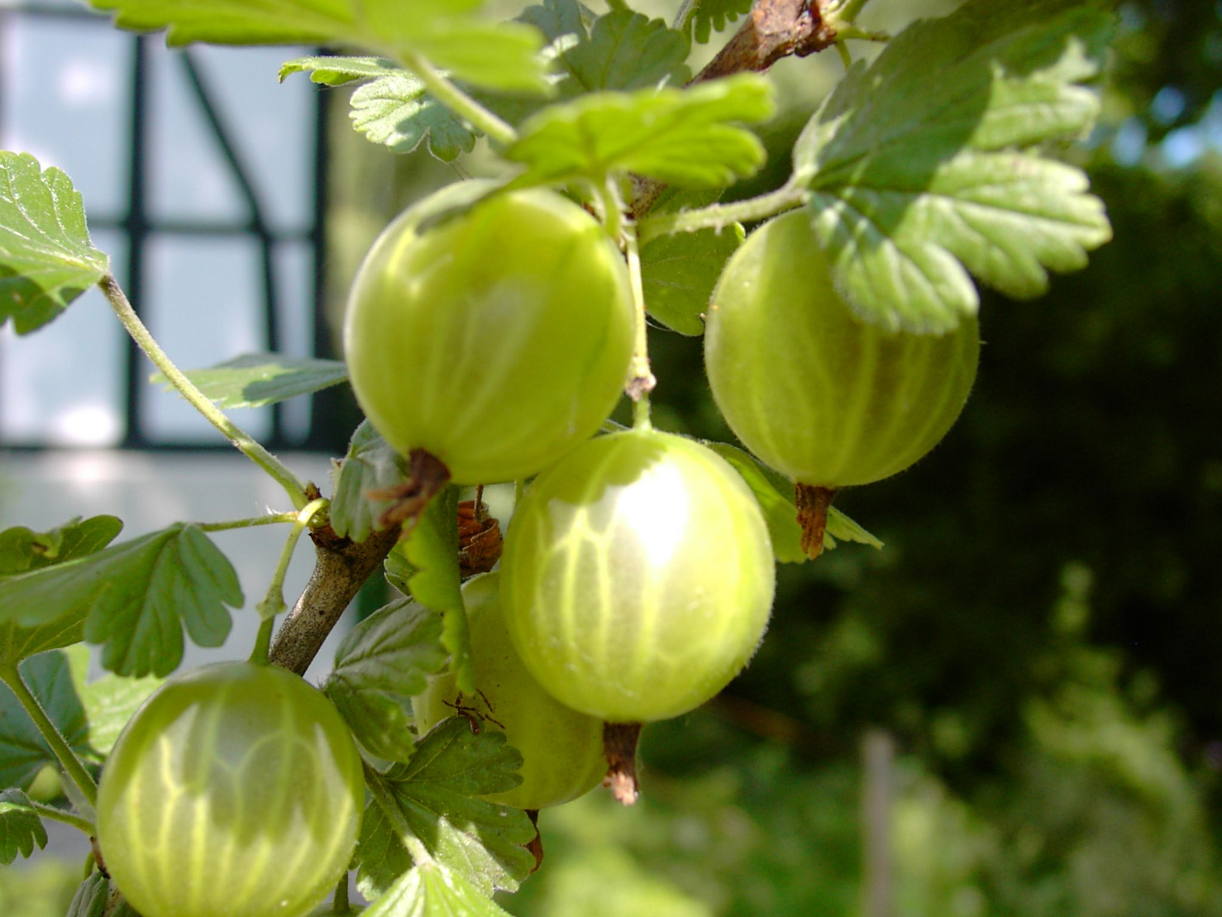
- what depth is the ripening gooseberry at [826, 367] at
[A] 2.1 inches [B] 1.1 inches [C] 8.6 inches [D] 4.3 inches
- D
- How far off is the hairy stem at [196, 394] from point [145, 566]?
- 0.6 inches
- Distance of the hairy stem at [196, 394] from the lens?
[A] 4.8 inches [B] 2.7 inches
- A
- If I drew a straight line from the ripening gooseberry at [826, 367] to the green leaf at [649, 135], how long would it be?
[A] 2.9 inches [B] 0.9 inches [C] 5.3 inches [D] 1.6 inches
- B
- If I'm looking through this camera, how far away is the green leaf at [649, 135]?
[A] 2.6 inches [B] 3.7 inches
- B
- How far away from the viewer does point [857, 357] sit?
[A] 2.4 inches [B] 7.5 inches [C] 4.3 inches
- C
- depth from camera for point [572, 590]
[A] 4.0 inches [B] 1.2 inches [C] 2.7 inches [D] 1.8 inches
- A
